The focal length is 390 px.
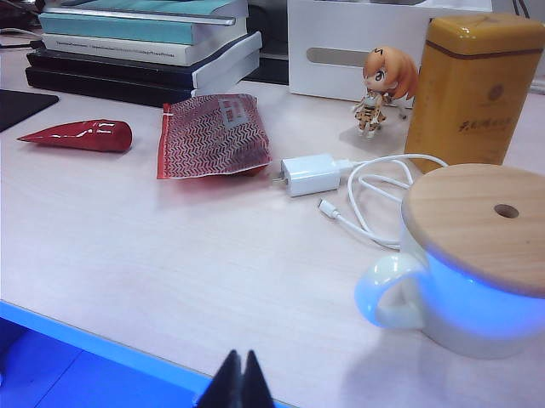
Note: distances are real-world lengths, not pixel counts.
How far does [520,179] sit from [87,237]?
0.32 metres

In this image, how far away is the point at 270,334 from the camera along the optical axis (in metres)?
0.24

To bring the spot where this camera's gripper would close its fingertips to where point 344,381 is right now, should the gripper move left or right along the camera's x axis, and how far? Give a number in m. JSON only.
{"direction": "right", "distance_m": 0.047}

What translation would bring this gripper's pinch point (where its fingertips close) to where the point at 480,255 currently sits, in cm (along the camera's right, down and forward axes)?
(10.4, -1.2, 8.6)

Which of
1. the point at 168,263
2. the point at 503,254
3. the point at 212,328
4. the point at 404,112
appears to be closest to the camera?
the point at 503,254

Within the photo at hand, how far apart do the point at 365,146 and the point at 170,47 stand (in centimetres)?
29.0

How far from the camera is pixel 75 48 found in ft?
1.86

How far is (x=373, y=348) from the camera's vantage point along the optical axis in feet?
0.77

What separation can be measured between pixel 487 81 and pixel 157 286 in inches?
12.24

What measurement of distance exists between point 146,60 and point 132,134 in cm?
13.2

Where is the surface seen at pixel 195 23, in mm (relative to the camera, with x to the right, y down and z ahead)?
(-107, -234, 506)

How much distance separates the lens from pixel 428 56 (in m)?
0.35

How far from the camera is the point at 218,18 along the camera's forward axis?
19.65 inches

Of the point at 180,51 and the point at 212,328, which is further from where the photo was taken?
the point at 180,51

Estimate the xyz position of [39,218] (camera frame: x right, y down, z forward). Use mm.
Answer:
(-207, 13, 339)

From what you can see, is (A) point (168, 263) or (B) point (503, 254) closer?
(B) point (503, 254)

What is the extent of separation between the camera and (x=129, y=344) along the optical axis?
0.24 m

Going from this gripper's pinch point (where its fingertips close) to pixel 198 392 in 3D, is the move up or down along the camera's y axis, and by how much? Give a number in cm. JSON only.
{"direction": "down", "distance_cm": 7.4}

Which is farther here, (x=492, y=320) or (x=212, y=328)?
(x=212, y=328)

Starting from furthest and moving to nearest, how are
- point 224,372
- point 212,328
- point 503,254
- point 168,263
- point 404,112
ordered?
point 404,112 → point 168,263 → point 212,328 → point 503,254 → point 224,372

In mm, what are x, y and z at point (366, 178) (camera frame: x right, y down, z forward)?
(87, -23, 378)

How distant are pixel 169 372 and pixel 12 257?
16.7 cm

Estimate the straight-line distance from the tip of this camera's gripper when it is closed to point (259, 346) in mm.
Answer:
150

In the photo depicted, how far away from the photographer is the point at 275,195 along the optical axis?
0.36 m

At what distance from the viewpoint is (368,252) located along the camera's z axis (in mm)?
299

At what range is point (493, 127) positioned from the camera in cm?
35.7

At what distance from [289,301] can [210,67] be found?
14.82 inches
